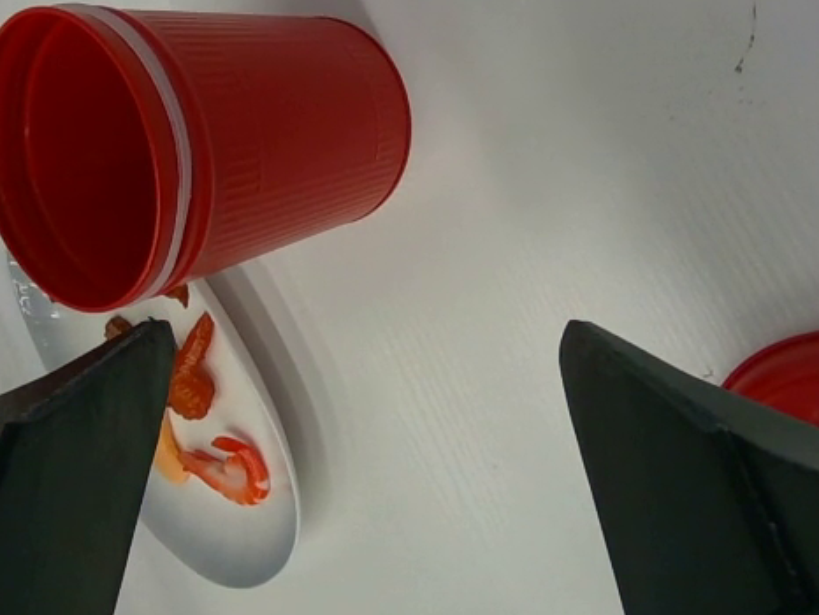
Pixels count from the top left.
A scanner reads this picture one horizontal line at a time, beginning with the top line. Which of the shrimp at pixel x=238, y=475 or the red cup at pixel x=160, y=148 does it reach first?
The red cup.
When painting this scene from back to front, would the shrimp be painted after the red cup?
No.
A rope from the camera is just long enough to reach the red cup. Would it reach the shrimp too?
No.
The shrimp would vanish from the frame earliest under a pan in which direction, left or right?
Right.
Scanning the photo from top to bottom, which of the shrimp or the red cup would you reach first?
The red cup.
